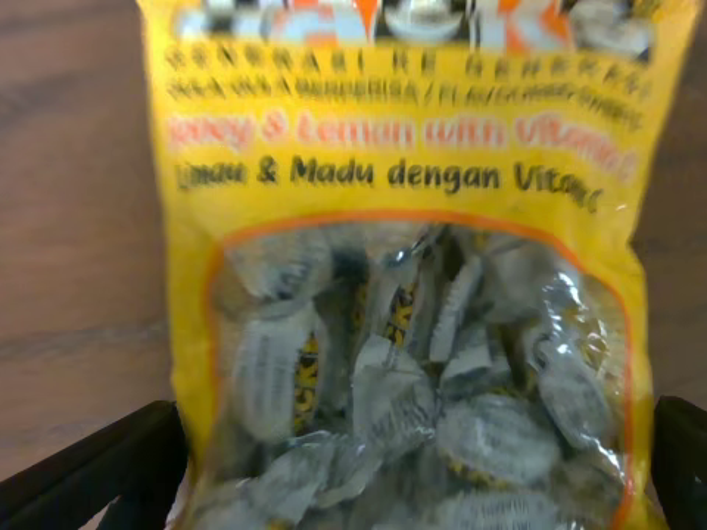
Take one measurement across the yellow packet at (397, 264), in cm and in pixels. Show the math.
Real size ≈ 8.5 cm
Endpoints: (168, 264), (638, 264)
Size in pixels = 638 - 168 = 470 px
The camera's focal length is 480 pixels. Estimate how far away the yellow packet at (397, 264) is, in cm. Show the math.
Depth = focal length × real size / size in pixels = 480 × 8.5 / 470 = 8.7 cm
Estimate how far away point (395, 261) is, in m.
0.083
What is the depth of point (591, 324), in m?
0.084
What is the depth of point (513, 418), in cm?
8.1
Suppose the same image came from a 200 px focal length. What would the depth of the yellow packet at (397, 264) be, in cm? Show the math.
Depth = focal length × real size / size in pixels = 200 × 8.5 / 470 = 3.6 cm
